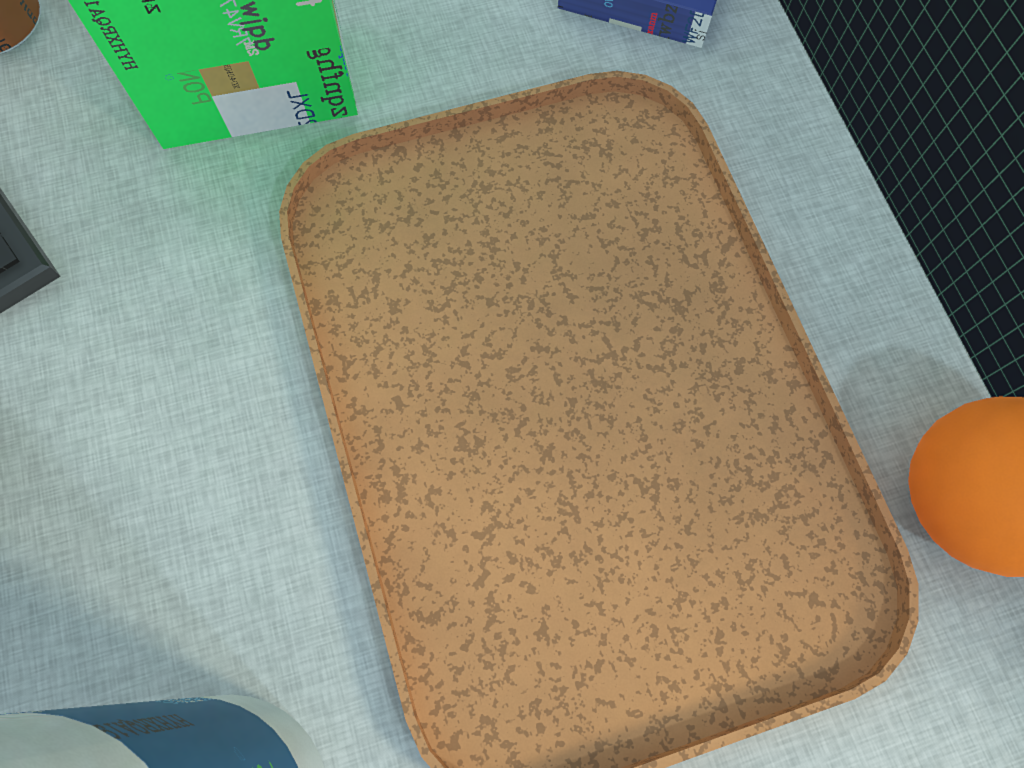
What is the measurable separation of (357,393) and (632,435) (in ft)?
0.418

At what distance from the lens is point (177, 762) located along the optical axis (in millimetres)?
204

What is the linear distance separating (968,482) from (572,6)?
1.030 ft

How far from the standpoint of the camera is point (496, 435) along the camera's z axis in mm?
373

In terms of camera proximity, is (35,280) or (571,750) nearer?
(571,750)

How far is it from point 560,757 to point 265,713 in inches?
4.60

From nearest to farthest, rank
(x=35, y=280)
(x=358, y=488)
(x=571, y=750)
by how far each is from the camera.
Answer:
(x=571, y=750), (x=358, y=488), (x=35, y=280)

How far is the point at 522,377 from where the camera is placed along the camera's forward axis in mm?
383

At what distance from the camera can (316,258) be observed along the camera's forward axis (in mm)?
401

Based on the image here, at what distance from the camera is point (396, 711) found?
33.7 cm

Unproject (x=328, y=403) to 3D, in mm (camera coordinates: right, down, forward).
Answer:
(-81, 9, 365)

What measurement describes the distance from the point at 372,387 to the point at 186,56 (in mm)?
170

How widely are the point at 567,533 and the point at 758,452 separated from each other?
0.311ft

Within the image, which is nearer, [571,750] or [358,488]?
[571,750]

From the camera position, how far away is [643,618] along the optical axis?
348mm

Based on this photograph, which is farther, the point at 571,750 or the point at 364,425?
the point at 364,425

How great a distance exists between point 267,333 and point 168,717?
19.8cm

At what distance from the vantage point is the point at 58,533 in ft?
1.177

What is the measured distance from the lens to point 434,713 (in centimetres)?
33.5

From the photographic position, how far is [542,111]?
0.432 metres

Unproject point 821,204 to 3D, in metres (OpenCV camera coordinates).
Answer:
(0.158, -0.091, 0.420)

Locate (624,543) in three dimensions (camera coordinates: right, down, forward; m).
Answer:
(0.049, 0.069, 0.358)

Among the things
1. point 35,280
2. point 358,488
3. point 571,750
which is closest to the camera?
point 571,750
